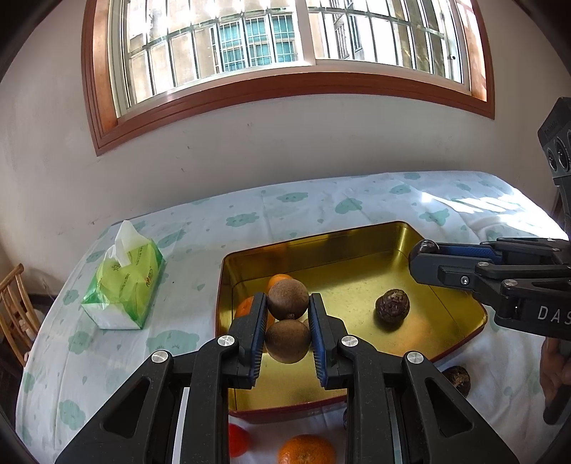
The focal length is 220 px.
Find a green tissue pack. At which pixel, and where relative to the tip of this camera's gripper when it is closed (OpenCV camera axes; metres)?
(125, 286), offset (-0.201, 0.021, 0.086)

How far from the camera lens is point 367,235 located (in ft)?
0.868

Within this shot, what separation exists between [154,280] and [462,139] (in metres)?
0.996

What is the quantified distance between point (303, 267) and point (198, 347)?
6.29 inches

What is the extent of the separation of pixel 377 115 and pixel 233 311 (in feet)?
2.086

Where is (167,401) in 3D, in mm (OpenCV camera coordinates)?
(-39, 52, 49)

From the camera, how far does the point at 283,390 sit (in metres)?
0.160

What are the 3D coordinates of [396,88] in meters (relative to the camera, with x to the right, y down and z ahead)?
(0.325, -0.454, 0.473)

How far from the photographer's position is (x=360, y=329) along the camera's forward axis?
0.202 m

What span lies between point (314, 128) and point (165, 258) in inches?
19.84

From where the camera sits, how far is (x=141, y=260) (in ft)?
0.856

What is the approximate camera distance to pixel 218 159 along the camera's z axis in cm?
59.3

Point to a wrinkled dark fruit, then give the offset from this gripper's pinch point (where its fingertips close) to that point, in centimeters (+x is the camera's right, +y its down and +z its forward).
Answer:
(392, 306), offset (10.5, 2.9, 6.3)

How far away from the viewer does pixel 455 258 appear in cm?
9.7

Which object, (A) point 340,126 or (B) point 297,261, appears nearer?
(B) point 297,261

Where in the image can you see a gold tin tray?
[321, 238]

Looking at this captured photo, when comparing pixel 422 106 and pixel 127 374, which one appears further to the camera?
pixel 422 106

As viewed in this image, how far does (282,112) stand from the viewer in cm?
53.0

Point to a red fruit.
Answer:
[237, 439]

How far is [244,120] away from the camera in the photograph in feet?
1.763

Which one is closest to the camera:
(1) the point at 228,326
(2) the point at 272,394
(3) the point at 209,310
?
(2) the point at 272,394
